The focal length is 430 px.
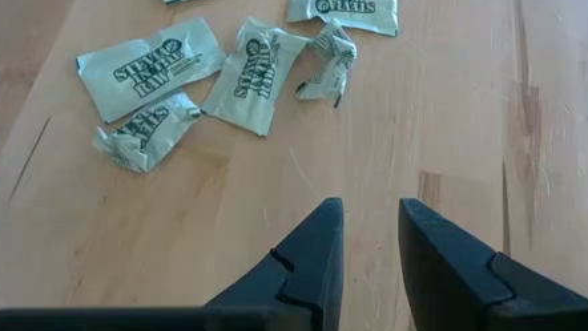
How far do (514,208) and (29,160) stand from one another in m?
0.21

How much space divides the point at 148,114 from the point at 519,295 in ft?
0.54

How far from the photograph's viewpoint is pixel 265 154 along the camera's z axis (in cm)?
19.7

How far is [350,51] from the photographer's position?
20.1 centimetres

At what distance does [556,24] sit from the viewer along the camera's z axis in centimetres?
24.3

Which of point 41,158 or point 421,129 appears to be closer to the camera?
point 41,158

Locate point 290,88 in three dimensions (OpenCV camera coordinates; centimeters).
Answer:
(-0.1, -3.7, 20.9)

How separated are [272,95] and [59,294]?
4.55 inches

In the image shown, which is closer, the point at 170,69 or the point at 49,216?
the point at 49,216

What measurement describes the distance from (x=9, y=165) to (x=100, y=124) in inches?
1.44

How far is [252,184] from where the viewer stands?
19.2cm

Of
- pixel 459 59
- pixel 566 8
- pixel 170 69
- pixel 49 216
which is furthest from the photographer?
pixel 566 8

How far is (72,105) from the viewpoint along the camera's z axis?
7.70 inches

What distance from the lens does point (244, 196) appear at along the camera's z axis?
0.19 metres

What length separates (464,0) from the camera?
0.790 ft

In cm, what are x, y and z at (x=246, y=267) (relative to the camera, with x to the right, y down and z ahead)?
(-1.9, 4.1, 18.1)

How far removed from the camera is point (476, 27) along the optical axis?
23.5cm

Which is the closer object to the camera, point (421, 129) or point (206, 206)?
point (206, 206)

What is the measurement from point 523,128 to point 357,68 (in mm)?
94

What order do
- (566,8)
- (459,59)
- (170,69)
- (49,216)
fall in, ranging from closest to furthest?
(49,216), (170,69), (459,59), (566,8)

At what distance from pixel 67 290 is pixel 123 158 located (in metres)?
0.05

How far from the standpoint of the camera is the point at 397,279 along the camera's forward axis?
18.5 cm

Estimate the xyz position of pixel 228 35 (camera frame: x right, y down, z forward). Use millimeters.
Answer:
(-32, -64, 215)
